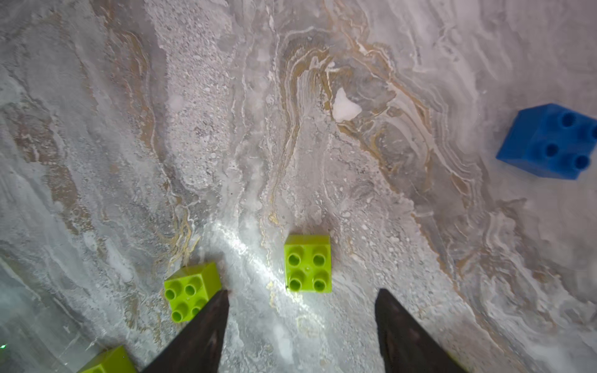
Would the long lime green brick @ (191,286) need to be nudged right or left to be horizontally centred in the image? Format: JSON -> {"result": "right"}
Going sideways, which direction moves the gripper away from the small green brick @ (113,361): right or left? Format: JSON -> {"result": "right"}
relative to the small green brick @ (113,361), is the long lime green brick @ (191,286) down or up in the photo
Format: JSON -> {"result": "up"}
Would the gripper's fingertips be short of the small green brick @ (113,361) after a 18 mm push forward? Format: JSON -> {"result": true}
